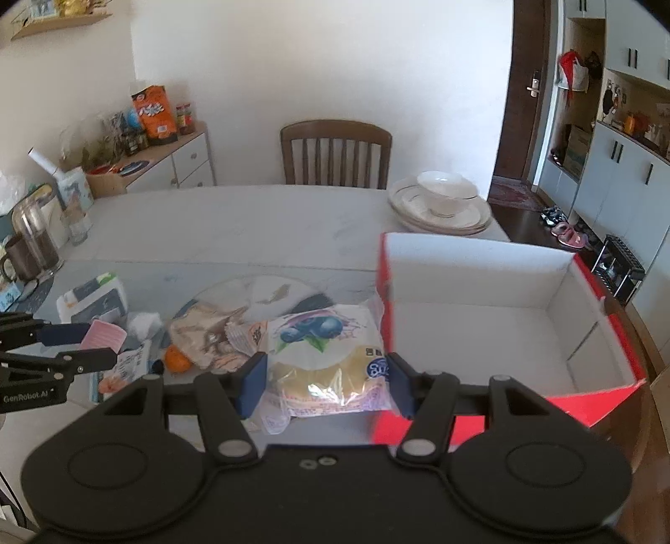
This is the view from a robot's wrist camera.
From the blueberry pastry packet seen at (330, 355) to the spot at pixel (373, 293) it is 0.305 meters.
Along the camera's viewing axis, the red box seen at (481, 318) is 0.387 meters out.
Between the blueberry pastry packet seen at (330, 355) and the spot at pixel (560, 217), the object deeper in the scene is the spot at pixel (560, 217).
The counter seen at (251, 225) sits 0.574 meters from the camera.
